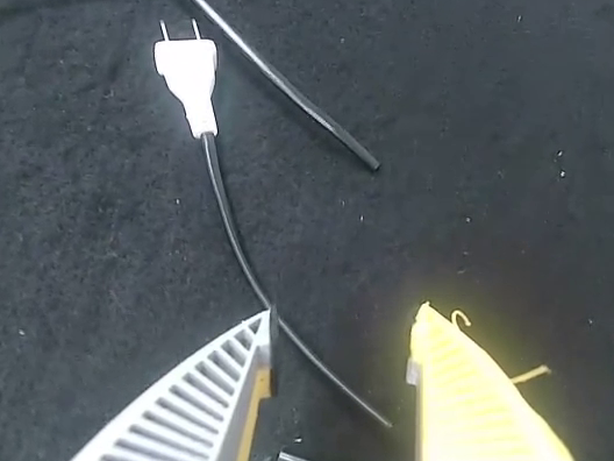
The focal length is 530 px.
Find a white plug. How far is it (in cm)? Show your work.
Location: (185, 62)
Edge pixels: (164, 79), (214, 79)
Span in the image = 214 − 164 = 50 px
Actual span ≈ 1.9 cm
Distance = focal length × actual span / span in the image = 530 × 1.9 / 50 = 20.1 cm
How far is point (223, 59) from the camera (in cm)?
22.0
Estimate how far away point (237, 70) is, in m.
0.219
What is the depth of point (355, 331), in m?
0.187
